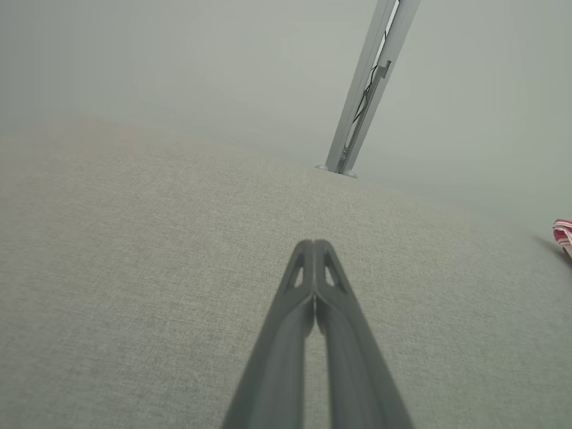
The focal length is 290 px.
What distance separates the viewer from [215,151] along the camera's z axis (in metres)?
0.407

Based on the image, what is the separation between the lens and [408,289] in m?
0.253

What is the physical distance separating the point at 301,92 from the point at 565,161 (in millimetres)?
638

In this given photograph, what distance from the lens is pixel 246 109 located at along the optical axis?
648mm

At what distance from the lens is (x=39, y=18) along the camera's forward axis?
1.947 ft

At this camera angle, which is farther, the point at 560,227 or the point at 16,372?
the point at 560,227

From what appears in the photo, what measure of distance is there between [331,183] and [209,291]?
233 millimetres

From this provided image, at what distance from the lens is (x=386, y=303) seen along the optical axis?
0.236m

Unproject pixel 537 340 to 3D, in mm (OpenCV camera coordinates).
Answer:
(221, 112, 236)

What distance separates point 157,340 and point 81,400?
0.143 ft

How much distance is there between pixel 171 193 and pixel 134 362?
166mm

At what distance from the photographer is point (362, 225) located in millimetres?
319

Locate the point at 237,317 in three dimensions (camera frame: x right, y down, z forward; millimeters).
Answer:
(-33, 70, 207)

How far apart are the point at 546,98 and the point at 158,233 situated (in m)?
0.753

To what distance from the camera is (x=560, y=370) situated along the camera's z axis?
21.6cm

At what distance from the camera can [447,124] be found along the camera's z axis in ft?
2.007

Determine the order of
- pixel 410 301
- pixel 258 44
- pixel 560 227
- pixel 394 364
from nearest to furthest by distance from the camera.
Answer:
pixel 394 364
pixel 410 301
pixel 560 227
pixel 258 44

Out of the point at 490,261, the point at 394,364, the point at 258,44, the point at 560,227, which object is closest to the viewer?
the point at 394,364

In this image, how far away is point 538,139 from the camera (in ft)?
1.950

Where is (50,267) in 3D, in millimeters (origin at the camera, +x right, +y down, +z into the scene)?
(-160, 36, 214)

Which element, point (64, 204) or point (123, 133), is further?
point (123, 133)

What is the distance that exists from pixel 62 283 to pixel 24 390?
0.068 m

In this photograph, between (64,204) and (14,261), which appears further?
(64,204)
